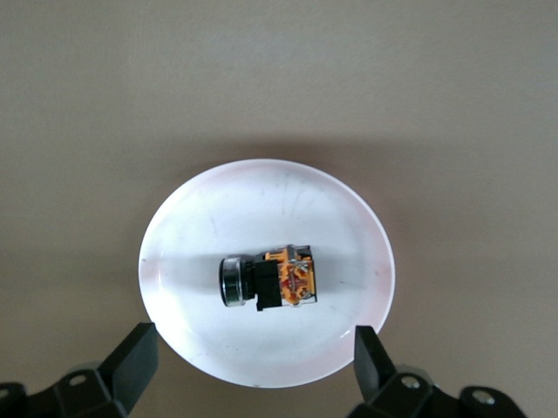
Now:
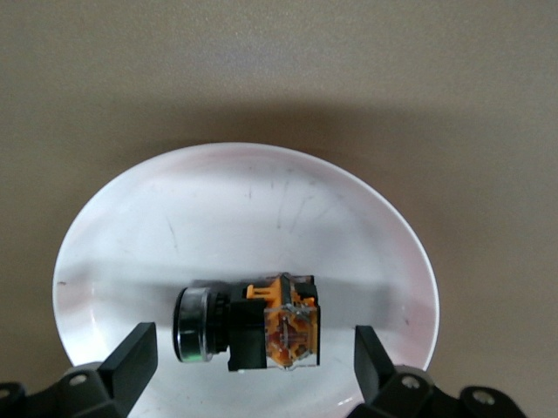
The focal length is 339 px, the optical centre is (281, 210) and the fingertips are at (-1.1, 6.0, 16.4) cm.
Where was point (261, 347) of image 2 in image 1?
[278, 290]
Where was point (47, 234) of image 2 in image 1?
[131, 230]
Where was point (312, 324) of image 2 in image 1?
[309, 272]
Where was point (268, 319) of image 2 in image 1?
[280, 271]
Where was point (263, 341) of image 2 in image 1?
[278, 287]
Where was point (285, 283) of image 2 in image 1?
[290, 250]
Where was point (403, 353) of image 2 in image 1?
[374, 293]
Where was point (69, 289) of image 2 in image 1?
[147, 264]
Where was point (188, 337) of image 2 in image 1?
[231, 289]
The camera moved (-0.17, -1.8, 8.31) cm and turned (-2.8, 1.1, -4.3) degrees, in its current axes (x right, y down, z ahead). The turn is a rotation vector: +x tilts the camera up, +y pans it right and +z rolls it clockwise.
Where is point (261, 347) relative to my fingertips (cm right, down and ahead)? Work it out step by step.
Same point in image 1: (278, 290)
Lens distortion: small
Without the rotation = (278, 290) rotated by (2.8, -1.1, 4.3) degrees = (266, 272)
Disparity in y = 272 - 347 = -75 px
Pixels from centre = 272 - 210 = 62 px
Depth = (focal length · move down - pixels from centre · move ahead) / disparity = (339 · (-1.8) - 62 · 8.31) / (-75) = (-610.2 - 515.22) / (-75) = -1125.42 / (-75) = 15.0 cm
Right of the camera = (x - centre x) · depth / focal length = (261 - 281) · 15.0 / 339 = -0.9 cm
Down from the camera = (y - centre y) · depth / focal length = (347 - 210) · 15.0 / 339 = 6.1 cm
From the fingertips = (right, down, depth) - fingertips = (-0.9, 6.1, 15.0) - (-1.1, 6.0, 16.4) = (0.2, 0.1, -1.4) cm
Between the fingers? yes
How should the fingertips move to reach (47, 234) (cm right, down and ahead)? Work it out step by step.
Same point in image 1: (131, 230)
Lens distortion: small
Without the rotation = (131, 230) rotated by (2.8, -1.1, 4.3) degrees = (123, 202)
Disparity in x = 123 - 47 = 76 px
Pixels from centre = 123 - 281 = -158 px
Depth = (focal length · move right - pixels from centre · move ahead) / disparity = (339 · (-0.17) - (-158) · 8.31) / 76 = (-57.63 - (-1312.98)) / 76 = 1255.35 / 76 = 16.5 cm
Right of the camera ≈ -11.6 cm
Down from the camera ≈ 1.2 cm
From the fingertips = (right, down, depth) - fingertips = (-11.6, 1.2, 16.5) - (-1.1, 6.0, 16.4) = (-10.5, -4.8, 0.1) cm
Between the fingers? no
